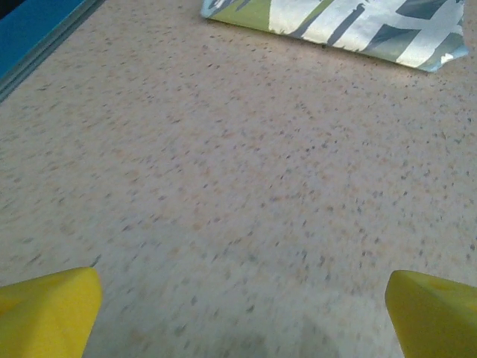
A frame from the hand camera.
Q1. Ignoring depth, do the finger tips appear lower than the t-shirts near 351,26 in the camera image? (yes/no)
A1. Yes.

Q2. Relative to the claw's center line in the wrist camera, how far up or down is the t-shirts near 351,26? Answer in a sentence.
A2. In the eye-in-hand camera, the up/down gap between the gripper's aim and the t-shirts near 351,26 is 8cm up.

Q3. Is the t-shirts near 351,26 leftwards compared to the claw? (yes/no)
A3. No.

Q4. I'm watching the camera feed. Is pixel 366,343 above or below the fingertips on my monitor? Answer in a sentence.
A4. Pixel 366,343 appears below the fingertips in the picture.

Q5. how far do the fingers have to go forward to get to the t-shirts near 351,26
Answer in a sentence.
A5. The gripper's remaining advance to be level with the t-shirts near 351,26 is 20cm.

